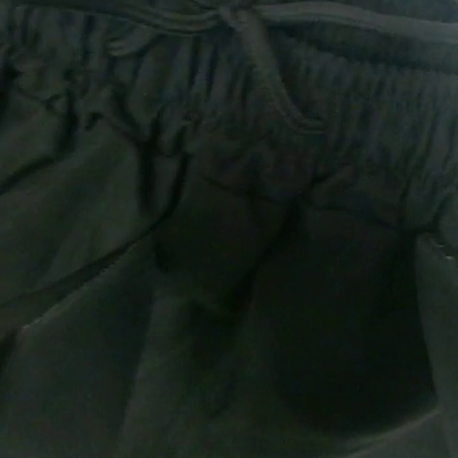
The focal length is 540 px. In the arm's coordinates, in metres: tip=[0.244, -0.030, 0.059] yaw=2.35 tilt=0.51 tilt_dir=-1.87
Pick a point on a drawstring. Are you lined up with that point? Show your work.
Drawstring: at (244, 4)
Going straight down, the gripper lands at: (284, 247)
Gap right in the picture ≈ -0.008 m
Gap up in the picture ≈ 0.066 m
Picture right, in the arm's axes = (cos(yaw), sin(yaw)) = (cos(2.35), sin(2.35)) = (-0.703, 0.711)
Picture up, in the arm's axes = (-sin(yaw), cos(yaw)) = (-0.711, -0.703)
Move = gap right × picture right + gap up × picture up = -0.008 × (-0.703, 0.711) + 0.066 × (-0.711, -0.703) = (-0.041, -0.052) m
Goal = tip + move = (0.244, -0.030) + (-0.041, -0.052) = (0.203, -0.082) m
Distance to move = √((-0.041)² + (-0.052)²) = 0.066 m
Lined up (within 0.02 m)? 0.066 ≥ 0.02, so no
